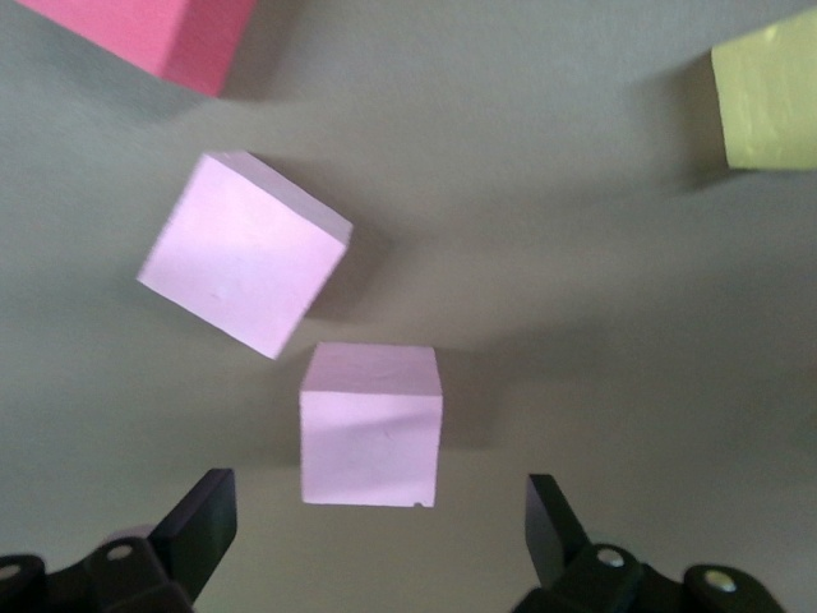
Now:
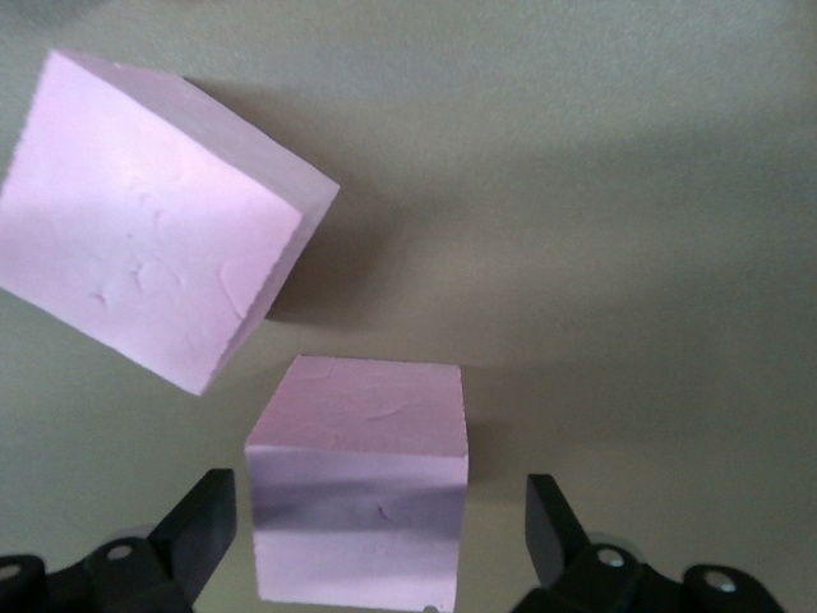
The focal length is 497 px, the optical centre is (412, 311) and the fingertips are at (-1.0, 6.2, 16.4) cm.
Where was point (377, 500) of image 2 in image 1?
[383, 426]
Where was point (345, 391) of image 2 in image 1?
[358, 362]
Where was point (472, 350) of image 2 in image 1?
[441, 335]
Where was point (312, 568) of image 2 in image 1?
[338, 478]
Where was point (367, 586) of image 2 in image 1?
[375, 490]
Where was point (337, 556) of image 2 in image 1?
[355, 468]
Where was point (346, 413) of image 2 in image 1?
[361, 374]
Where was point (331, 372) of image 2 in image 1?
[346, 351]
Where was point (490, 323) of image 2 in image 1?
[454, 316]
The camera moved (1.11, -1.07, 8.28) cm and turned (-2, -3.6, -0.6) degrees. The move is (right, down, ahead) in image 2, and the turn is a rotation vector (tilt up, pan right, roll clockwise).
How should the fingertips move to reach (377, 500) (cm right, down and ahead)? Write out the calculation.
Match in image 1: (383, 426)
Lens distortion: small
Without the rotation = (383, 426) rotated by (2, 3.6, 0.6) degrees = (413, 408)
Disparity in y = 408 - 500 = -92 px
Pixels from centre = 408 - 311 = 97 px
Depth = (focal length × move down - pixels from centre × move ahead) / disparity = (497 × (-1.07) - 97 × 8.28) / (-92) = (-531.79 - 803.16) / (-92) = -1334.95 / (-92) = 14.5 cm
Right of the camera = (x - centre x) × depth / focal length = (377 - 412) × 14.5 / 497 = -1.0 cm
Down from the camera = (y - centre y) × depth / focal length = (500 - 311) × 14.5 / 497 = 5.5 cm
Offset = (right, down, depth) - fingertips = (-1.0, 5.5, 14.5) - (-1.0, 6.2, 16.4) = (0.0, -0.7, -1.9) cm
Between the fingers? yes
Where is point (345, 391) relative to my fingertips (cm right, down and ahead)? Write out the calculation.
Match in image 1: (358, 362)
Lens distortion: small
Without the rotation = (358, 362) rotated by (2, 3.6, 0.6) degrees = (389, 344)
Disparity in y = 344 - 391 = -47 px
Pixels from centre = 344 - 311 = 33 px
Depth = (focal length × move down - pixels from centre × move ahead) / disparity = (497 × (-1.07) - 33 × 8.28) / (-47) = (-531.79 - 273.24) / (-47) = -805.03 / (-47) = 17.1 cm
Right of the camera = (x - centre x) × depth / focal length = (345 - 412) × 17.1 / 497 = -2.3 cm
Down from the camera = (y - centre y) × depth / focal length = (391 - 311) × 17.1 / 497 = 2.8 cm
Offset = (right, down, depth) - fingertips = (-2.3, 2.8, 17.1) - (-1.0, 6.2, 16.4) = (-1.3, -3.4, 0.7) cm
Between the fingers? no
